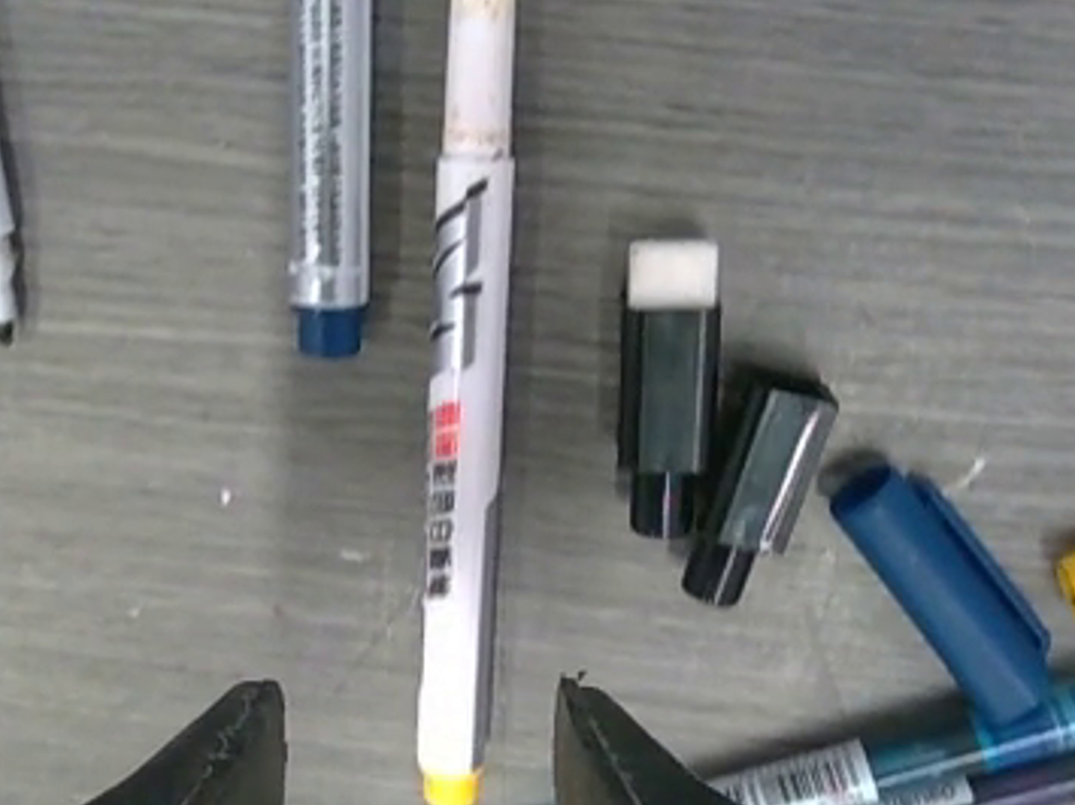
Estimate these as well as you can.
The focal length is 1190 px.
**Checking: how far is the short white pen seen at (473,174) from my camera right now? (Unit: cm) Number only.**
15.3

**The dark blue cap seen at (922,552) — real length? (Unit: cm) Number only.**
4.2

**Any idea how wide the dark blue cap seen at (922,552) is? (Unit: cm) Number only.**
1.4

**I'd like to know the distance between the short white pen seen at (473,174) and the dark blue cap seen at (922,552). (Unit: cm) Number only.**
8.0

